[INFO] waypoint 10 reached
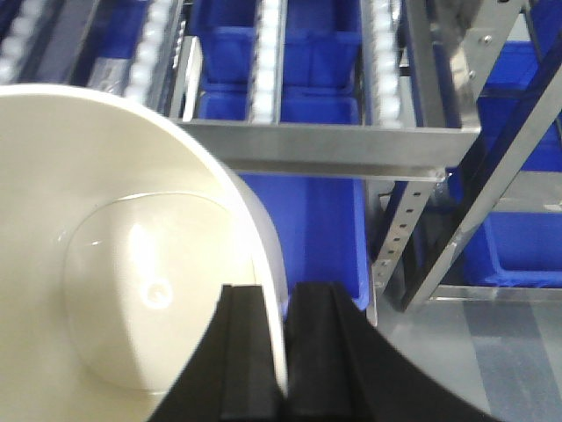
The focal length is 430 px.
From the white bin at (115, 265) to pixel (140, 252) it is 0.011 m.
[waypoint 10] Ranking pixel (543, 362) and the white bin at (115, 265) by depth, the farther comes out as pixel (543, 362).
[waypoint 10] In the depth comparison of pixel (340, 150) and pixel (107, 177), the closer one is pixel (107, 177).
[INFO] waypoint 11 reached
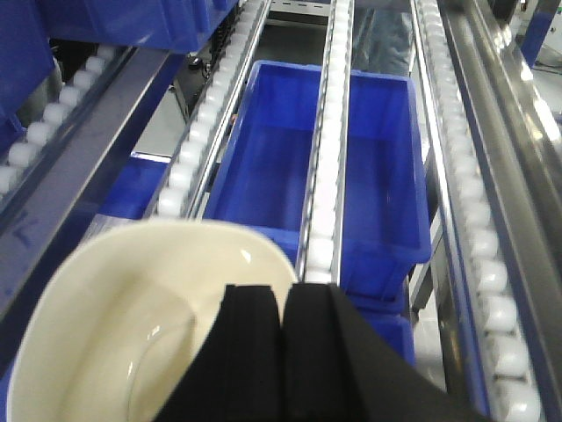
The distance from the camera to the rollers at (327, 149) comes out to 0.463 m.
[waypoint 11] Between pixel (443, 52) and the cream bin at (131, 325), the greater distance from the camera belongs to pixel (443, 52).
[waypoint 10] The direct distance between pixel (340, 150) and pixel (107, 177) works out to 0.338 m.
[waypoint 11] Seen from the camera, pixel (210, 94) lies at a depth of 0.521 m.
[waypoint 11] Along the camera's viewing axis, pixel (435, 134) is 0.527 m out.
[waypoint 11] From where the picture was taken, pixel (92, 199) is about 0.388 m away.
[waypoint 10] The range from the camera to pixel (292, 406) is 0.075 m.
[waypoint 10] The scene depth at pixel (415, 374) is 0.074 m.
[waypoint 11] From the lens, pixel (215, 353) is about 0.083 m away.
